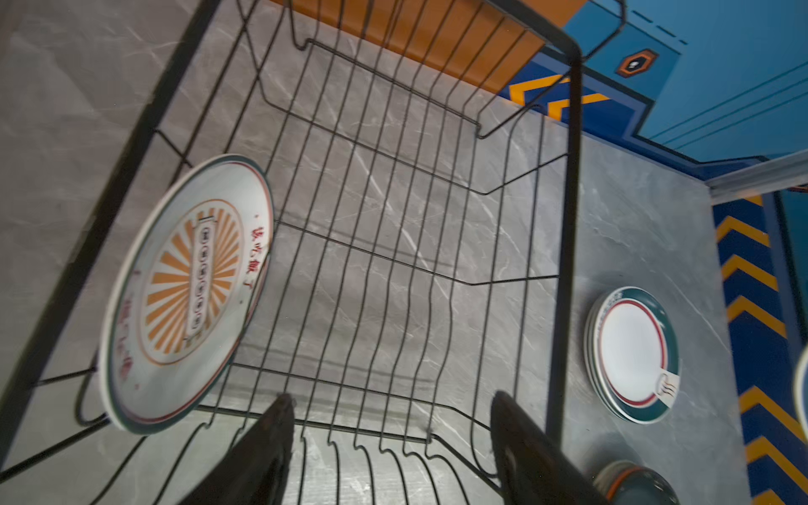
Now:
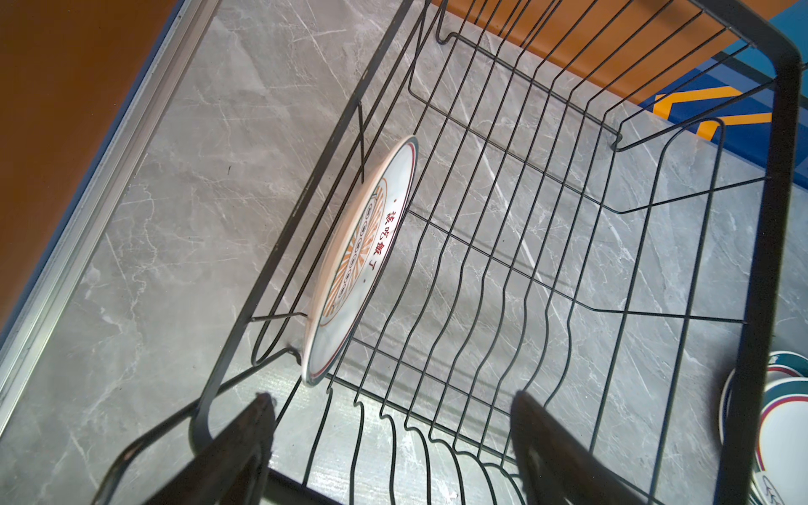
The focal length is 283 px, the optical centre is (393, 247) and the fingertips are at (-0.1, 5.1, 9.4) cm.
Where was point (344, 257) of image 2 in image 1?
[170, 291]
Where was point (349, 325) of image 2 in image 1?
[226, 351]
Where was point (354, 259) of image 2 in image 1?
[202, 286]
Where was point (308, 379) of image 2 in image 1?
[130, 429]
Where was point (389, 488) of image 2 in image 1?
[298, 502]
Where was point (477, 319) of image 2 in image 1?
[364, 314]
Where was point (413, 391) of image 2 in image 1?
[308, 399]
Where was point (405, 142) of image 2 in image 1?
[217, 161]
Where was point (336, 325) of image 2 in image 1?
[203, 356]
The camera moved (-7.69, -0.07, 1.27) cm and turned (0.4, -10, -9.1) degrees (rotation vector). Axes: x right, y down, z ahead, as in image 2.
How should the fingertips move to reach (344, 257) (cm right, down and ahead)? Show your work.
Match in image 1: (170, 291)
Lens distortion: small
With the camera's turn undone = (170, 291) rotated by (-0.4, 10, 9.1) degrees = (237, 260)
Parallax in x = 237 − 344 = -107 px
Pixels from centre = 237 − 393 = -156 px
Depth = (focal length × move right − pixels from centre × move ahead) / parallax = (283 × (-7.69) − (-156) × 1.27) / (-107) = (-2176.27 − (-198.12)) / (-107) = -1978.15 / (-107) = 18.5 cm
Right of the camera = (x − centre x) × depth / focal length = (344 − 393) × 18.5 / 283 = -3.2 cm
Down from the camera = (y − centre y) × depth / focal length = (257 − 247) × 18.5 / 283 = 0.7 cm
From the fingertips = (right, down, depth) − fingertips = (-3.2, 0.7, 18.5) − (-0.1, 5.1, 9.4) = (-3.1, -4.4, 9.1) cm
Between the fingers? no
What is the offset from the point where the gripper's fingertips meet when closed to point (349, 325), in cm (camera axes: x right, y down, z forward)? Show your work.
Match in image 1: (226, 351)
Lens distortion: small
With the camera's turn undone = (226, 351) rotated by (-0.4, 10, 9.1) degrees = (274, 323)
Parallax in x = 274 − 349 = -75 px
Pixels from centre = 274 − 393 = -119 px
Depth = (focal length × move right − pixels from centre × move ahead) / parallax = (283 × (-7.69) − (-119) × 1.27) / (-75) = (-2176.27 − (-151.13)) / (-75) = -2025.14 / (-75) = 27.0 cm
Right of the camera ≈ -4.3 cm
Down from the camera ≈ 6.9 cm
From the fingertips = (right, down, depth) − fingertips = (-4.3, 6.9, 27.0) − (-0.1, 5.1, 9.4) = (-4.2, 1.8, 17.6) cm
Between the fingers? no
